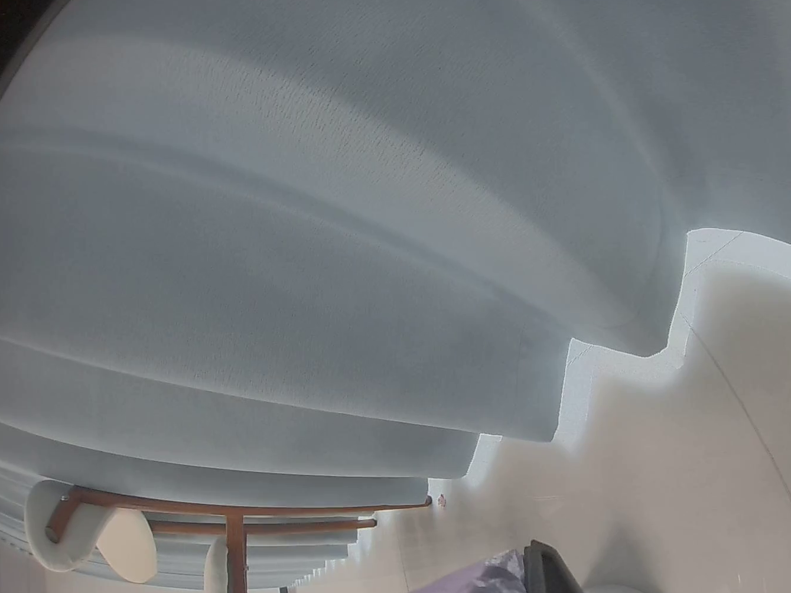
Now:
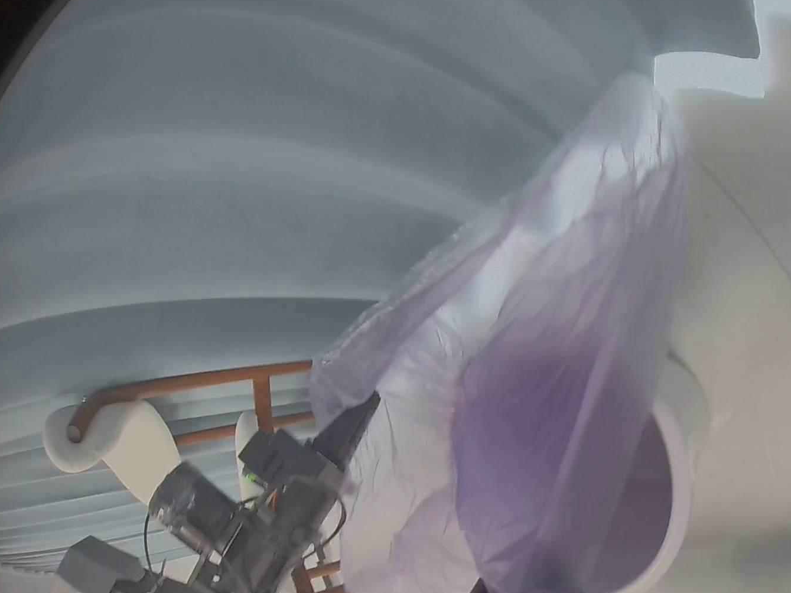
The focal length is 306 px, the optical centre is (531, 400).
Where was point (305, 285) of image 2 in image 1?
[272, 470]
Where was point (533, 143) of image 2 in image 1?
[534, 341]
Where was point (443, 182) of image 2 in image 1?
[413, 419]
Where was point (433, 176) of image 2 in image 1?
[399, 415]
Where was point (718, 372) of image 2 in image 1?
out of view
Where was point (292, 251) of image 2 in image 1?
[258, 437]
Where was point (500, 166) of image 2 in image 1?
[488, 382]
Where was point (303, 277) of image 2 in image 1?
[271, 463]
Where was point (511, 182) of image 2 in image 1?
[502, 396]
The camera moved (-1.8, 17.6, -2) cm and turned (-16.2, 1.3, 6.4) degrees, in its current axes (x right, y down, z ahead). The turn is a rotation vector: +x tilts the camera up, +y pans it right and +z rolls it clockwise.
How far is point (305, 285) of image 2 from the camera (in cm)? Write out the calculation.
Match in image 1: (272, 470)
Lens distortion: too large to triangulate
Depth ≈ 31.6 cm
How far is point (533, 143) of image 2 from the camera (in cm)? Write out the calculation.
Match in image 1: (534, 341)
Lens distortion: too large to triangulate
Depth ≈ 32.5 cm
